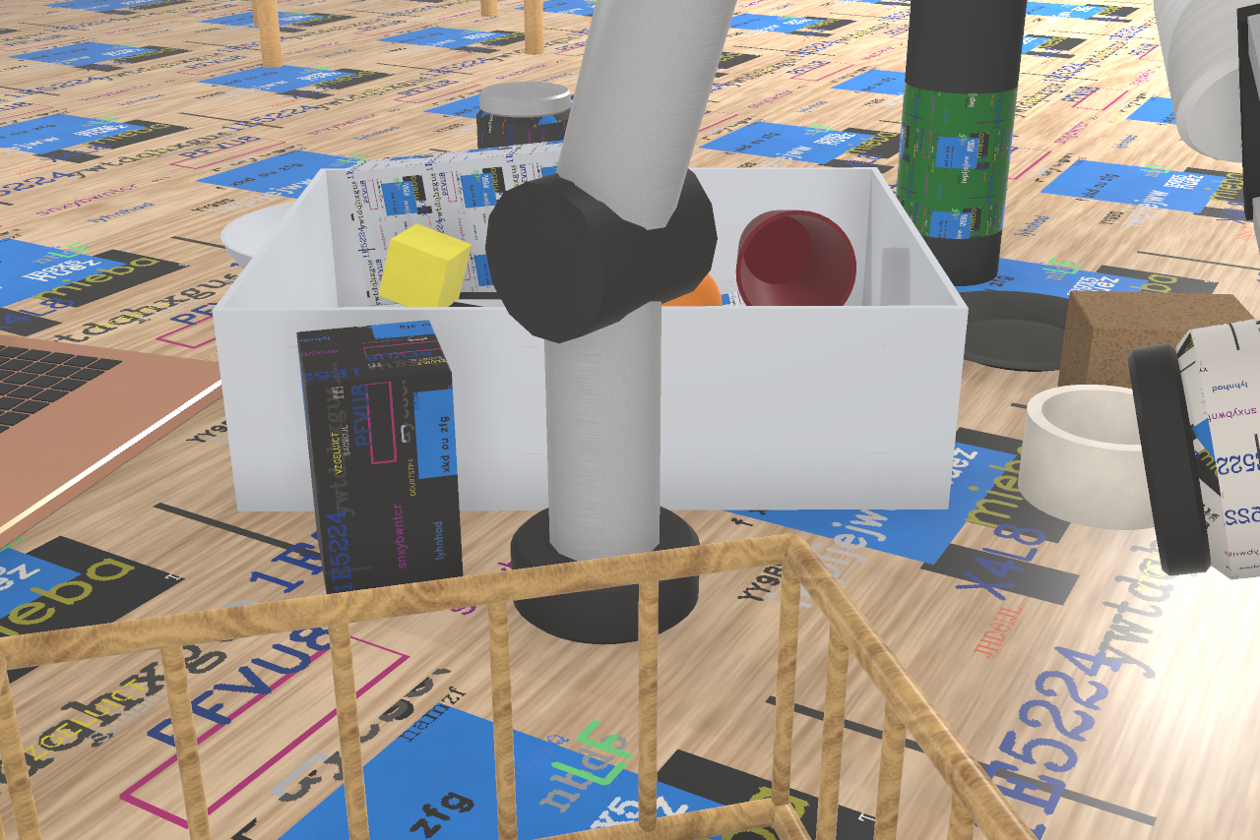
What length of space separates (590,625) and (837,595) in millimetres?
222

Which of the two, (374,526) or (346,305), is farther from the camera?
(346,305)

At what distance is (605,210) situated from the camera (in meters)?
0.607

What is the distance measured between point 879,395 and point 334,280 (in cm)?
45.7

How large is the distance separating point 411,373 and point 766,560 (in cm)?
24.1

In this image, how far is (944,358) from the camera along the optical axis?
2.542 ft

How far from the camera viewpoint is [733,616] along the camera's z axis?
0.709 metres

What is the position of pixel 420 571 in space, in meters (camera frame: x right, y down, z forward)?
(-0.105, 0.076, 0.724)

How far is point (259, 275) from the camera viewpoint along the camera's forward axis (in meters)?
0.842

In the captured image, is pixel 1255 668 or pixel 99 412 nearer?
pixel 1255 668

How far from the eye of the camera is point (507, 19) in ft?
8.009

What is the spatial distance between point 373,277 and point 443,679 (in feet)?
1.292

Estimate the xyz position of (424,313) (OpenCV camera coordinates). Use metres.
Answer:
(-0.109, -0.057, 0.763)

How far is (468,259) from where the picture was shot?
37.32 inches

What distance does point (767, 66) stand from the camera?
6.706 feet

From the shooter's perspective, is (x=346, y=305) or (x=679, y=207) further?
(x=346, y=305)

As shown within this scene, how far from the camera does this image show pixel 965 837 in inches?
15.84
